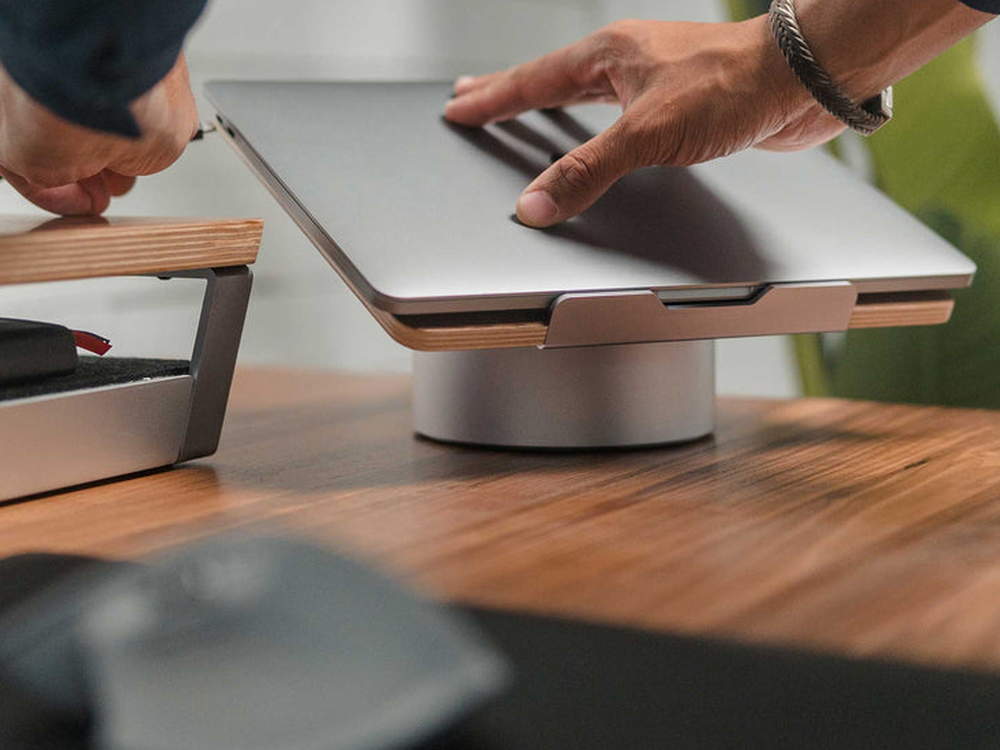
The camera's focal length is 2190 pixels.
The computer mouse at x=248, y=663 is how far from the camera? (Unit: centimeters) No need to be exact. Digits only.
54

What distance is the metal clamp at x=698, y=315 from the camera at? (Unit: centimeters) No need to be exact. Digits only.
81

Of the point at x=418, y=626 and the silver laptop at x=620, y=248, is the latter farther from the camera? Write 1 for yes and 0 for no.
1

What's the length of the vector from the point at x=132, y=397 to the silver laptop at x=620, y=248? (Unit: centimeters) No need to be exact. Digits only.
19

I want to know how far the laptop stand at x=615, y=362 is from the camera. (Unit: centimeters) No need to be exact. Digits only.
82

